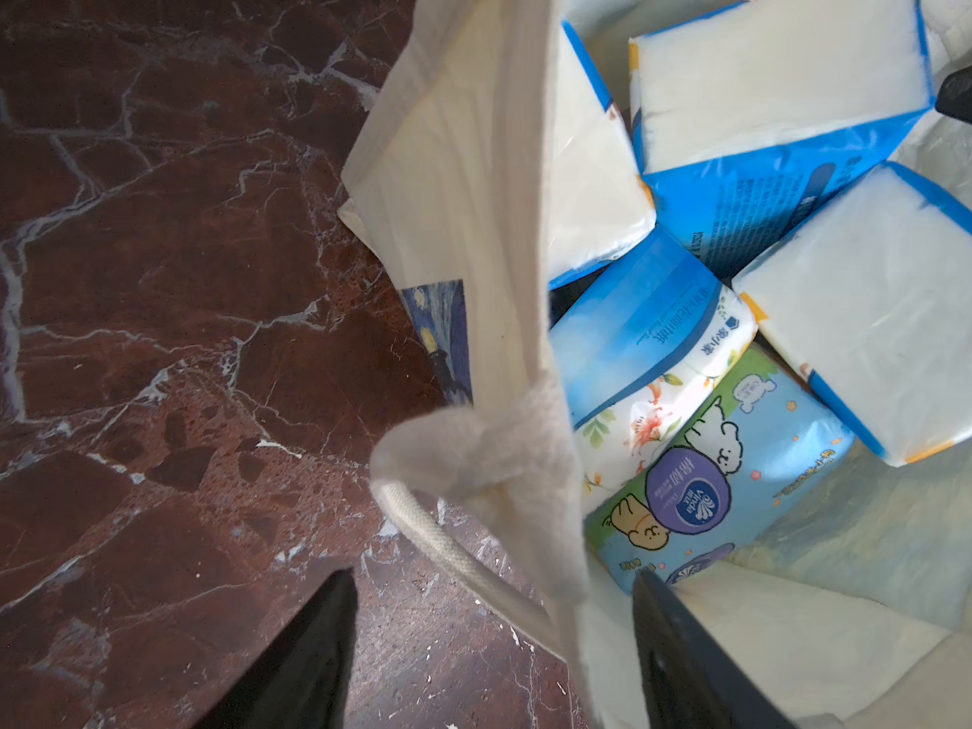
(1) Is the gripper's left side, from the camera's view, the side facing the blue-and-white tissue pack seen at <778, 92>?
Solution: No
(2) Which direction, left or right, do you sweep the blue-and-white tissue pack seen at <778, 92> to get it closer to the gripper, as the camera sees it?
Solution: Left
(3) With pixel rows counted downward from the top edge, which has the larger row number, the blue-and-white tissue pack seen at <778, 92> or the cartoon-print pack seen at <762, 441>?
Solution: The cartoon-print pack
